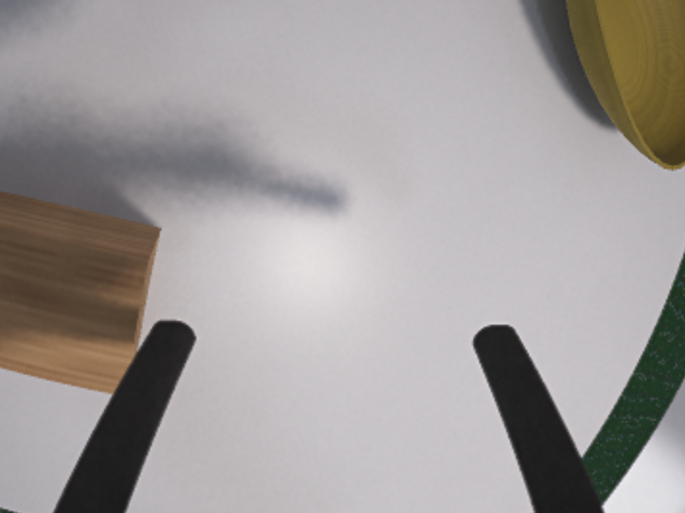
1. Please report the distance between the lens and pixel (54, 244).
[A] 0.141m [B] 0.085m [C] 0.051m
B
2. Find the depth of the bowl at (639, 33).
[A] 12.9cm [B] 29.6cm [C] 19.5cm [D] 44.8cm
C
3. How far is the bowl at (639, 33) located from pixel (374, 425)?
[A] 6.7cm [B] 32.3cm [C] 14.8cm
B
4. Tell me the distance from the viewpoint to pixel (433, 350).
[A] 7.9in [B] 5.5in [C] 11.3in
A
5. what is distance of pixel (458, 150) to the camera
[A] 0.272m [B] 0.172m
B
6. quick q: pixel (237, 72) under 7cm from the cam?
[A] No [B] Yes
A
